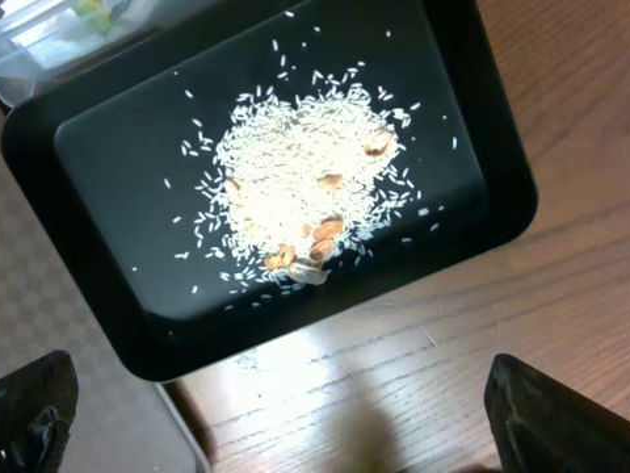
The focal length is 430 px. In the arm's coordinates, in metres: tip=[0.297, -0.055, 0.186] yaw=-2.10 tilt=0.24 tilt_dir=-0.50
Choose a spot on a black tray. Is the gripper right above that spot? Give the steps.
Black tray: at (93, 135)
Where the gripper would land: (279, 234)
Gap right in the image ≈ -0.121 m
Gap up in the image ≈ 0.064 m
Image right, in the arm's axes = (cos(yaw), sin(yaw)) = (cos(-2.10), sin(-2.10)) = (-0.505, -0.863)
Image up, in the arm's axes = (-sin(yaw), cos(yaw)) = (0.863, -0.505)
Move = gap right * image right + gap up * image up = -0.121 * (-0.505, -0.863) + 0.064 * (0.863, -0.505) = (0.116, 0.072) m
New position = tip + move = (0.297, -0.055) + (0.116, 0.072) = (0.413, 0.017) m
Distance to move = sqrt(0.116^2 + 0.072^2) = 0.137 m
Lined up (within 0.02 m)? 0.137 >= 0.02, so no
